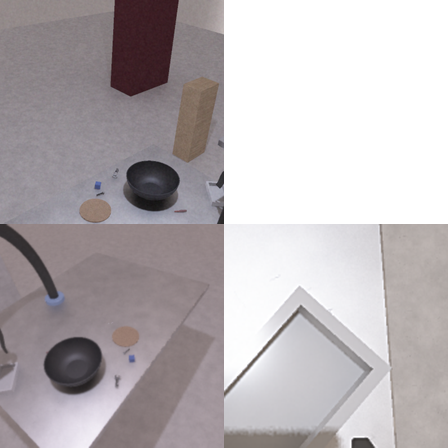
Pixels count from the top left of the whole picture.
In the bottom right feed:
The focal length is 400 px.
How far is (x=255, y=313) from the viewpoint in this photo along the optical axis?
8.53 inches

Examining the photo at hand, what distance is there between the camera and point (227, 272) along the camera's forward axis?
0.216 m

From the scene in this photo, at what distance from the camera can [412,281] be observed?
1.051 m

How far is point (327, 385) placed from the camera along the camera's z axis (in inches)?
8.53
